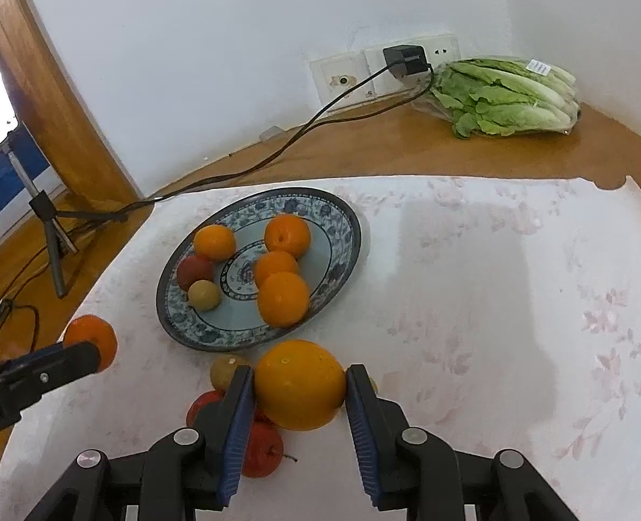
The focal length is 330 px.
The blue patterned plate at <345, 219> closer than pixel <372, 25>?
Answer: yes
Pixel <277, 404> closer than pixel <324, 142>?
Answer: yes
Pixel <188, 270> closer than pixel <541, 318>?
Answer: no
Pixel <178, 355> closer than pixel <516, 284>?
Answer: no
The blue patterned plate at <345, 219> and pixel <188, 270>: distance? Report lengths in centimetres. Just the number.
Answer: 13.2
